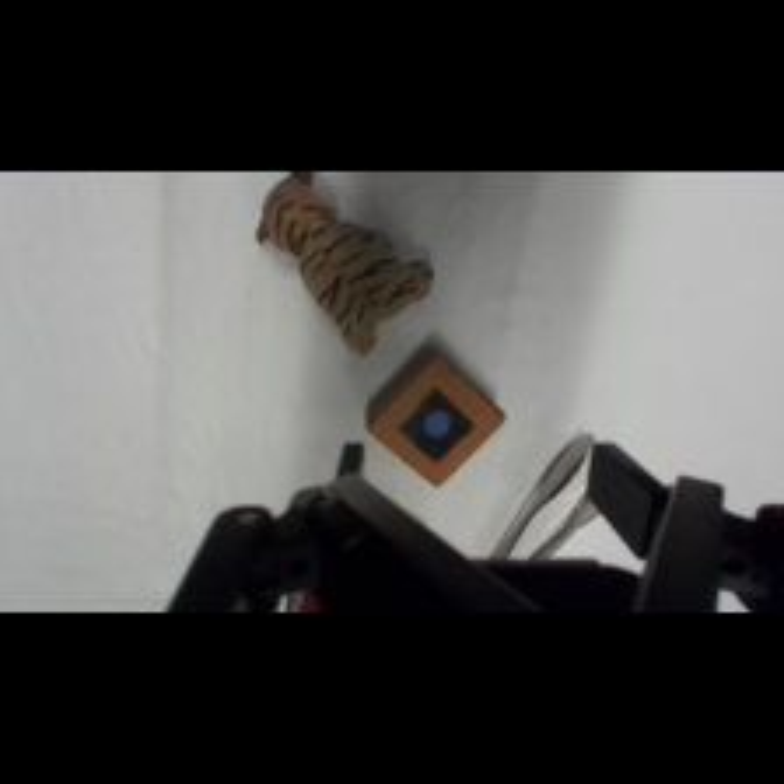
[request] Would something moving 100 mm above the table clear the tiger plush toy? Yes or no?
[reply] Yes
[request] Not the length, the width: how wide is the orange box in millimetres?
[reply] 98 mm
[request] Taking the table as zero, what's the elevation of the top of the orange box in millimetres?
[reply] 40 mm
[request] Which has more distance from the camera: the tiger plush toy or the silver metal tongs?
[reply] The silver metal tongs
